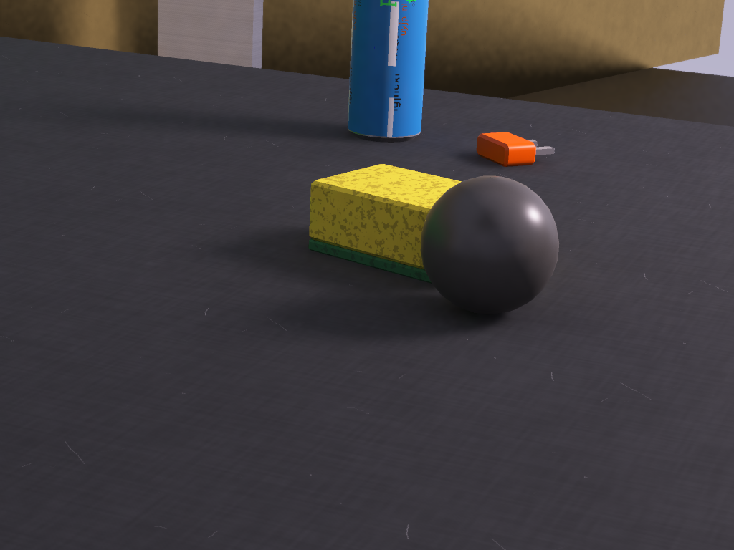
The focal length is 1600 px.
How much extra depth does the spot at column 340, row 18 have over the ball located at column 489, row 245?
348.3 cm.
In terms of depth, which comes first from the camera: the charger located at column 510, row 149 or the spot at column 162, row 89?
The charger located at column 510, row 149.
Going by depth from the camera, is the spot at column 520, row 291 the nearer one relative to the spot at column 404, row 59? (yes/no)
Yes.
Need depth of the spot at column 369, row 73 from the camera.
112.1 cm.
